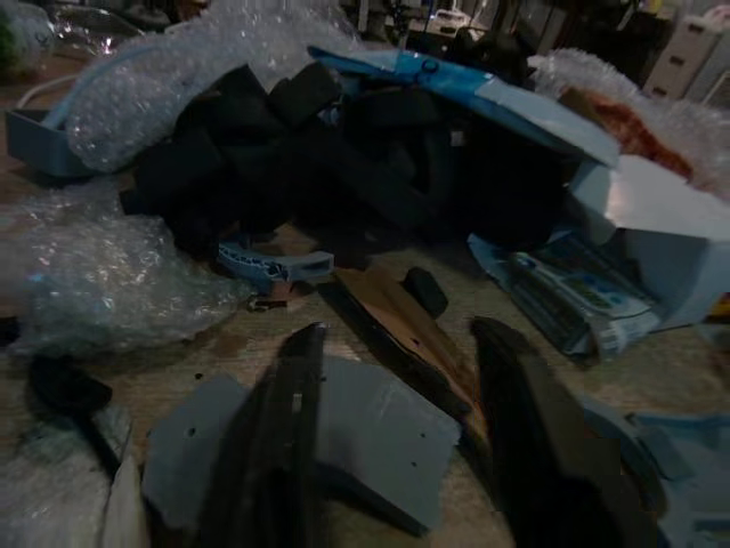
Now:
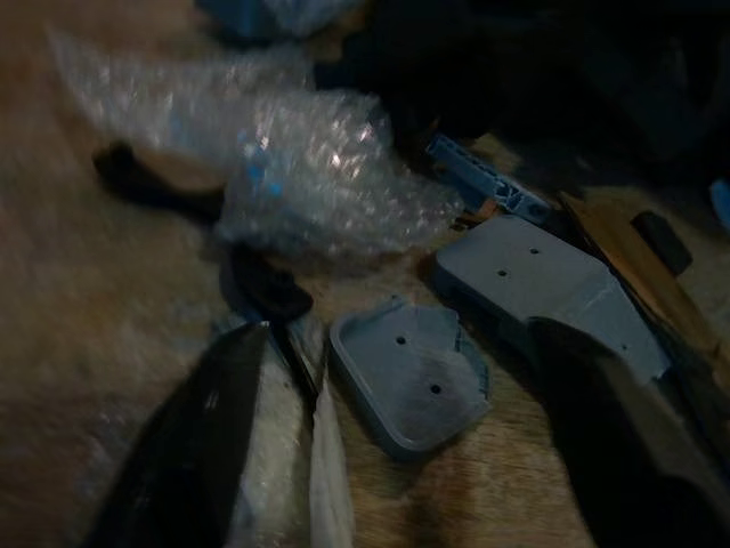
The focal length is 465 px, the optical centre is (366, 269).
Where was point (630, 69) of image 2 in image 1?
[366, 165]
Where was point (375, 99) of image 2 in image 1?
[157, 220]
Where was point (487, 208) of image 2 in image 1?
[282, 289]
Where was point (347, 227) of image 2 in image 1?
[130, 326]
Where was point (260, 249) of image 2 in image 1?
[57, 358]
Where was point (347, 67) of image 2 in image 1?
[134, 196]
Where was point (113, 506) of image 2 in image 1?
on the gripper
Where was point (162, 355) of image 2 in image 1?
out of view
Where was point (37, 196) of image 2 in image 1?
out of view
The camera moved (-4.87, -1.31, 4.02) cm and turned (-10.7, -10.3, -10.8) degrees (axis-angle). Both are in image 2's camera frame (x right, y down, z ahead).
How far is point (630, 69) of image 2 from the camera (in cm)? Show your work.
Same point in image 1: (366, 165)
Lens distortion: small
Corrected for the turn = (366, 165) rotated by (10.7, 10.3, 10.8) degrees = (483, 76)
Disparity in x = 483 - 630 = -147 px
Pixels from centre = 483 - 366 = 117 px
Depth = (focal length · move right - pixels from centre · move ahead) / disparity = (465 · (-4.87) - 117 · 4.02) / (-147) = (-2264.55 - 470.34) / (-147) = -2734.89 / (-147) = 18.6 cm
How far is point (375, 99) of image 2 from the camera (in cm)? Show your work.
Same point in image 1: (157, 220)
Lens distortion: small
Corrected for the turn = (157, 220) rotated by (10.7, 10.3, 10.8) degrees = (264, 105)
Disparity in x = 264 - 375 = -111 px
Pixels from centre = 264 - 366 = -102 px
Depth = (focal length · move right - pixels from centre · move ahead) / disparity = (465 · (-4.87) - (-102) · 4.02) / (-111) = (-2264.55 - (-410.04)) / (-111) = -1854.51 / (-111) = 16.7 cm
